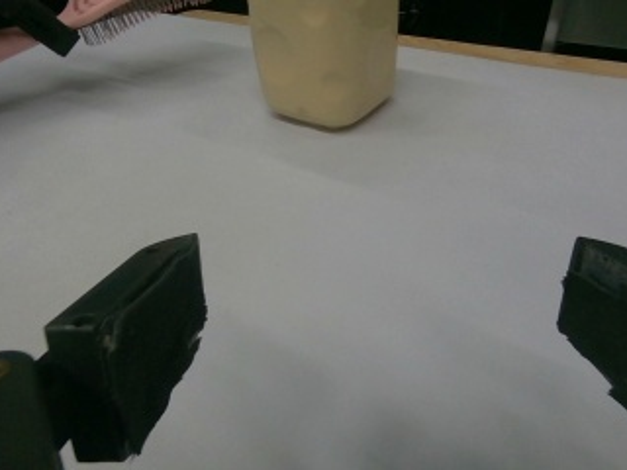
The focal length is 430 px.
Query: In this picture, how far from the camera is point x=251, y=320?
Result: 184 millimeters
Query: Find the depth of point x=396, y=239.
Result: 213 millimeters
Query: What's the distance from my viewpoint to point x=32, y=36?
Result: 342 millimeters
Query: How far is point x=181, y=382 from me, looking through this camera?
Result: 165 millimeters
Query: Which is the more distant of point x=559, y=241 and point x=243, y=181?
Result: point x=243, y=181
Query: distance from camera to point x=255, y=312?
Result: 187 millimeters
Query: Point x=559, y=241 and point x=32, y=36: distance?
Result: 399 millimeters
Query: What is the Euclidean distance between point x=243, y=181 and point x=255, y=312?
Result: 105 millimeters
